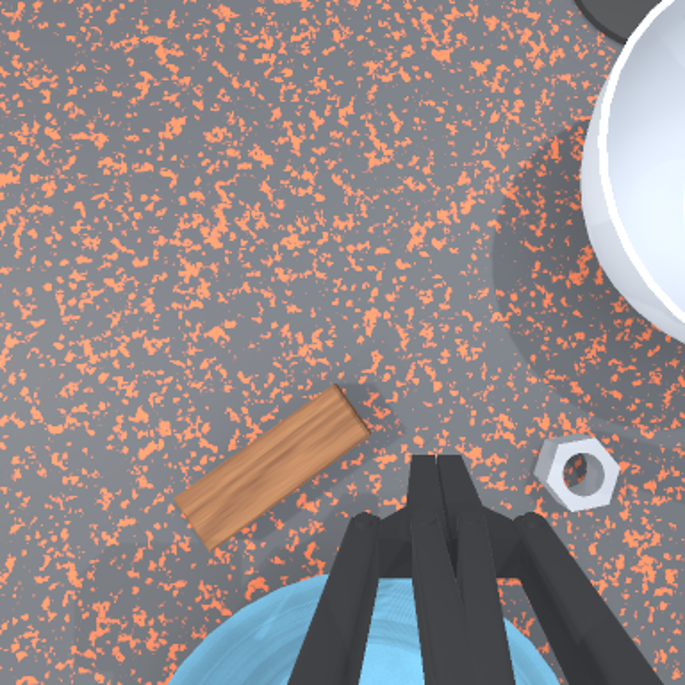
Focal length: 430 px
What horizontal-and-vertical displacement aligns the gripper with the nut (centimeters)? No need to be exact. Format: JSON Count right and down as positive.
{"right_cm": 8, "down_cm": 4}
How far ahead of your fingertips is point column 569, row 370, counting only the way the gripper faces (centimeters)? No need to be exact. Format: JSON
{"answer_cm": 9}
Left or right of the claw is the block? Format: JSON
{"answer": "left"}
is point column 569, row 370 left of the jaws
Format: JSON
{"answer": false}
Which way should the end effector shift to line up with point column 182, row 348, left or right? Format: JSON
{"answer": "left"}
